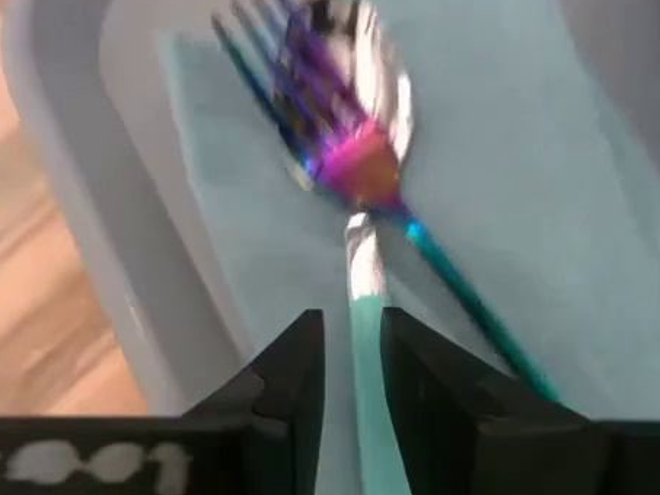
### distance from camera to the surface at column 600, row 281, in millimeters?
124

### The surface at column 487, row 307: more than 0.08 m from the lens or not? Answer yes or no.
yes

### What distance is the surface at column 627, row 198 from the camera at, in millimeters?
129

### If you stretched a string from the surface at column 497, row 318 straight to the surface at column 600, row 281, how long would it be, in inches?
1.1

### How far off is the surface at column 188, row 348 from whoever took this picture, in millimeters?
126

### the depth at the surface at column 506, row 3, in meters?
0.146

